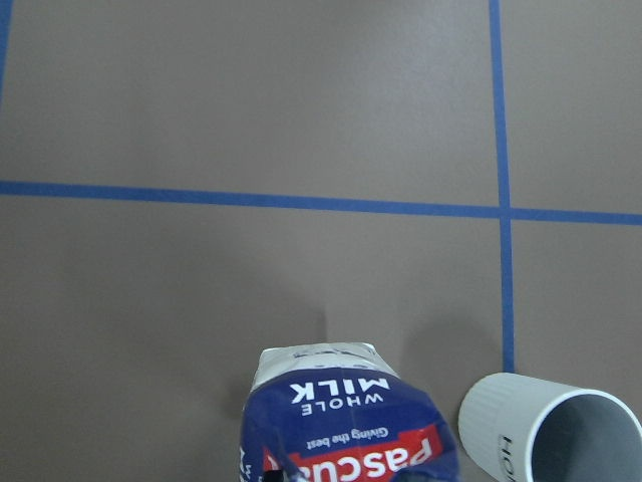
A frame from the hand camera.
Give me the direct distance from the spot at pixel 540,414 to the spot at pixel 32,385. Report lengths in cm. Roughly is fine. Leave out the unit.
33
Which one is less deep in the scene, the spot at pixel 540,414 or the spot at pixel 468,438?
spot at pixel 540,414
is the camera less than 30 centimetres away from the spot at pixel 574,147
nope
